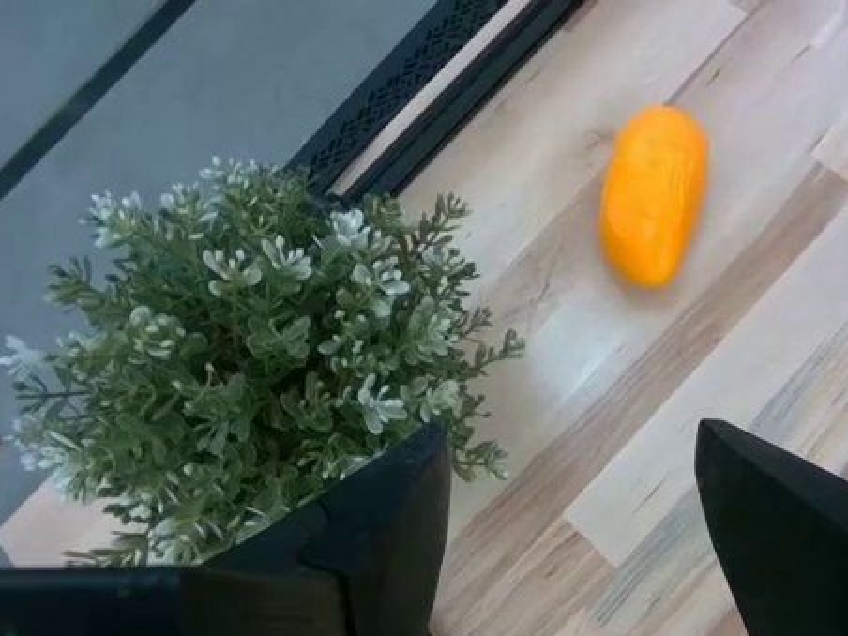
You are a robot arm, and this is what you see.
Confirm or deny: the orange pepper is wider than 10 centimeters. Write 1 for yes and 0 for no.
0
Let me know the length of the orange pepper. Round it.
about 11 centimeters
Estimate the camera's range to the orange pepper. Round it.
about 34 centimeters
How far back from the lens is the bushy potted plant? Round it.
about 20 centimeters
